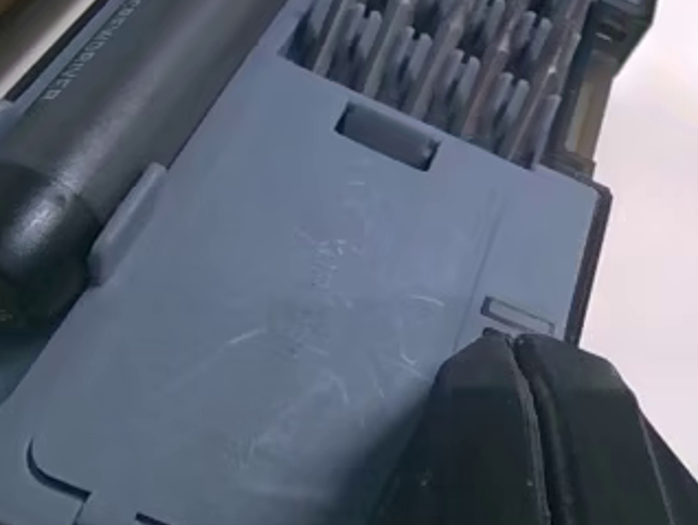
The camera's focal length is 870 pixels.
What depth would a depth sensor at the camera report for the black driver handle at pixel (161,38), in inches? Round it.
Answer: About 4in
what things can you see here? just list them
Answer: a screwdriver handle, a grey plastic case, a row of metal bits, black gripper fingers
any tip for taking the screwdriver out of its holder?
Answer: grip it around the dark cylindrical body and lift it straight up out of the clips.
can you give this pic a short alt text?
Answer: robot gripper over a grey screwdriver bit case
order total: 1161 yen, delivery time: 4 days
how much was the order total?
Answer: 1161 yen
